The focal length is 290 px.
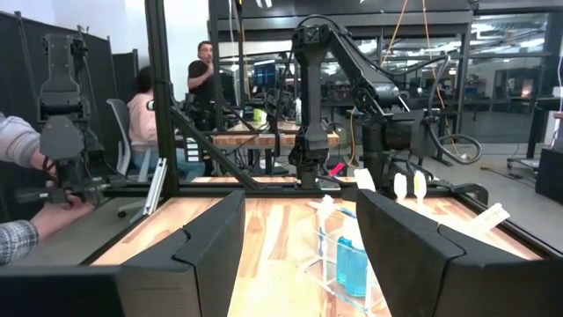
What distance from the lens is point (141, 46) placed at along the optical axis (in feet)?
11.246

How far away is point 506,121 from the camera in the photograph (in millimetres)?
4113

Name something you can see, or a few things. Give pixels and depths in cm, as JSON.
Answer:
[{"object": "table", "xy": [264, 217], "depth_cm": 62.5}]

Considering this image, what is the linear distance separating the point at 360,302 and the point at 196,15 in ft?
12.196

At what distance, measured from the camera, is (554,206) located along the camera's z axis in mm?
2495

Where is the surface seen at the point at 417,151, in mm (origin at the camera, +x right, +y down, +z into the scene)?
(217, -8, 449)

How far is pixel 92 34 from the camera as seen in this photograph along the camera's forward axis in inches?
129.07

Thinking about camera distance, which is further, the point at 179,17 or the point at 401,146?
the point at 179,17

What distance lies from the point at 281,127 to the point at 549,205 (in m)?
2.550

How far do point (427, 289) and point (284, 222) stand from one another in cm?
54.4

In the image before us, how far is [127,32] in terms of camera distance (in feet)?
11.044

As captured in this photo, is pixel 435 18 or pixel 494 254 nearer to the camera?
pixel 494 254

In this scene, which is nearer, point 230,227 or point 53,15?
point 230,227

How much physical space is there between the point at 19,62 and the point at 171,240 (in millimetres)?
3140

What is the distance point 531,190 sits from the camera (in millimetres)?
2856

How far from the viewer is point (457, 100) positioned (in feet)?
13.439

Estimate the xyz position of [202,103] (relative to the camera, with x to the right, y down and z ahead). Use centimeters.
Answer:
(-54.5, -38.3, 204.3)

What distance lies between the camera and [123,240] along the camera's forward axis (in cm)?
53.7
